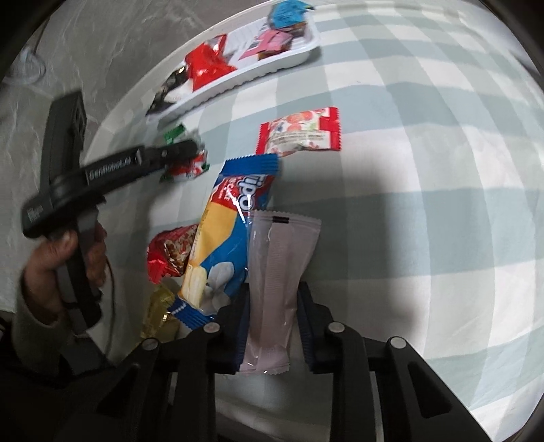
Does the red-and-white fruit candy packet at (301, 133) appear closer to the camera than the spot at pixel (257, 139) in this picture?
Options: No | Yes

Yes

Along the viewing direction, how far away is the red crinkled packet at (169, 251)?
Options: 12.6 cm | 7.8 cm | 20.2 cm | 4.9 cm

12.6 cm

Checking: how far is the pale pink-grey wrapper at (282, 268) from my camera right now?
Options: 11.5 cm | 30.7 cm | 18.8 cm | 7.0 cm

11.5 cm

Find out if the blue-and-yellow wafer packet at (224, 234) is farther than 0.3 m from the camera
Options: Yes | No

No

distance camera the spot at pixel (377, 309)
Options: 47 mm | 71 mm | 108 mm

108 mm

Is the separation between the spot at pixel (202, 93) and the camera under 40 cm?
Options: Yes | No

Yes

